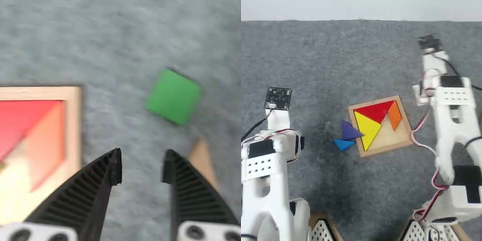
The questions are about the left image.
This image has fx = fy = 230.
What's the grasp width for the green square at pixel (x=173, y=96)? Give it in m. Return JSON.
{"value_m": 0.038}

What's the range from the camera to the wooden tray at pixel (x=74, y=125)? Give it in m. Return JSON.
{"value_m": 0.180}

